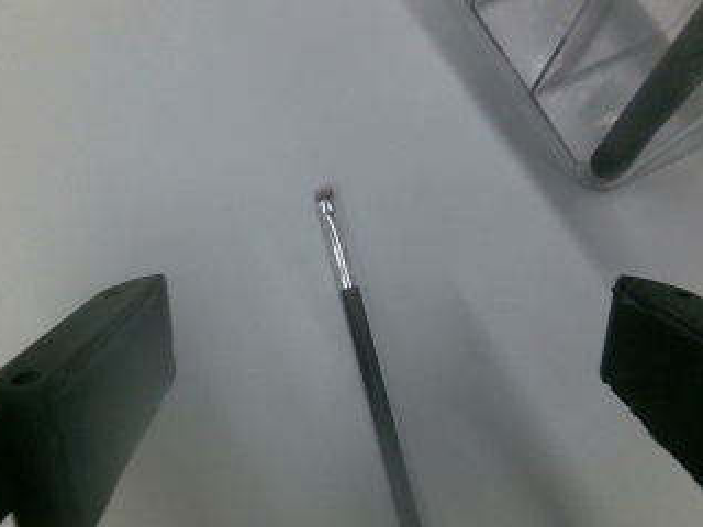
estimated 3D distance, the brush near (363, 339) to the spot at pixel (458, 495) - 5 centimeters.
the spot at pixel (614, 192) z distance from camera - 16 centimeters.
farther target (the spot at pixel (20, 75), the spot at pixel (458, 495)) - The spot at pixel (20, 75).
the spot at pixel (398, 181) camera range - 16 centimeters.
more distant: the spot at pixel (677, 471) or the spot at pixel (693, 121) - The spot at pixel (693, 121).
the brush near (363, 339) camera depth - 15 centimeters.
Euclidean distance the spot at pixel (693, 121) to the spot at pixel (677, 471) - 11 centimeters.
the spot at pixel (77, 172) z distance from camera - 16 centimeters.
